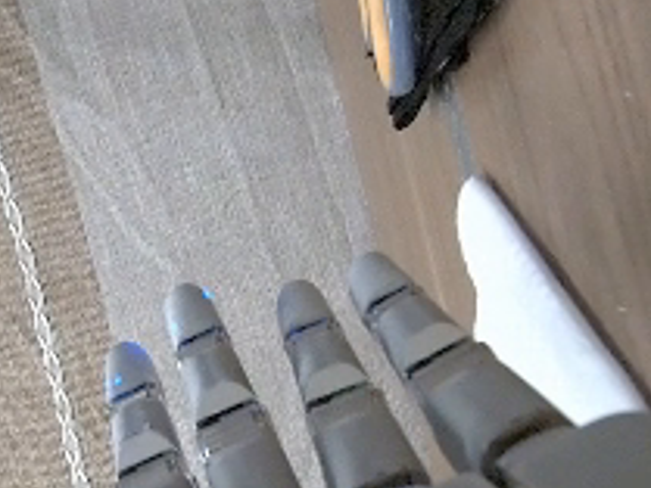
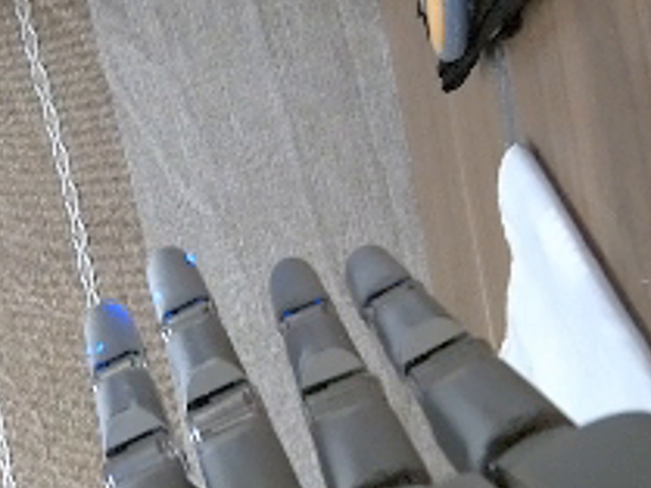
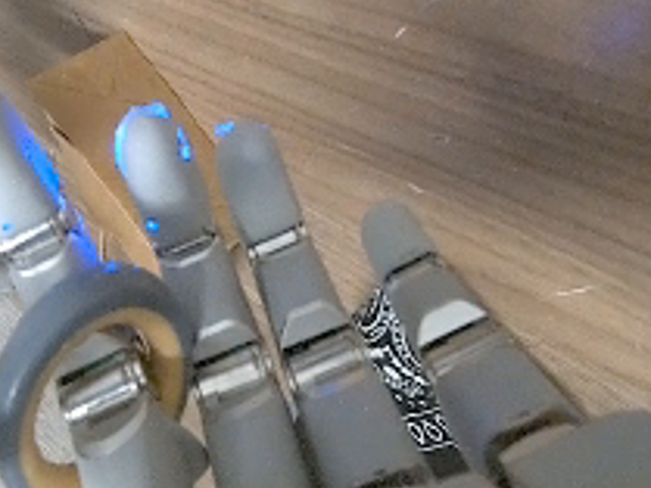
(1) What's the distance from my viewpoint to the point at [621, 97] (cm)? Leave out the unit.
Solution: 21.1
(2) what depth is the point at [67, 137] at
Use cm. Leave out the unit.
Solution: 32.3
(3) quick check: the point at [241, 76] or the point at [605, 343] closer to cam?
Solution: point at [605, 343]
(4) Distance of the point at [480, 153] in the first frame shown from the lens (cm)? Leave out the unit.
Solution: 28.9
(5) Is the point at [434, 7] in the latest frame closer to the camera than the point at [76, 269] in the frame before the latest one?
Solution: yes
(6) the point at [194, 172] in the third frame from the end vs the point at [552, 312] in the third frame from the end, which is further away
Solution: point at [194, 172] in the third frame from the end
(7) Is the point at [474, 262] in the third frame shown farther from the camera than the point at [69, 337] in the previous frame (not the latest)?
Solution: no
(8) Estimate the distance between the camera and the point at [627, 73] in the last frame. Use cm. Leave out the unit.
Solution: 20.7
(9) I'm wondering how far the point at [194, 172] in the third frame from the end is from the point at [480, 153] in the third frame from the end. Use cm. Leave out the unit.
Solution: 29.9
